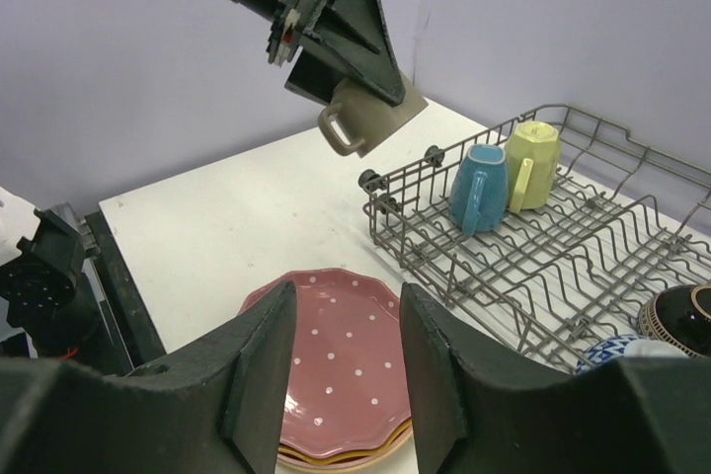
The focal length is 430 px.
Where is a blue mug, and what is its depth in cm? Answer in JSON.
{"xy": [479, 187], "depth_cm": 55.6}
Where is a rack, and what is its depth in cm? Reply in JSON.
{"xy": [548, 280], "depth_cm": 55.2}
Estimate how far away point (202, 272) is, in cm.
57.8
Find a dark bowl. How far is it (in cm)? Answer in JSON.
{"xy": [697, 316], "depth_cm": 42.8}
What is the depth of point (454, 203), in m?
0.61
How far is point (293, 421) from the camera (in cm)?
37.0
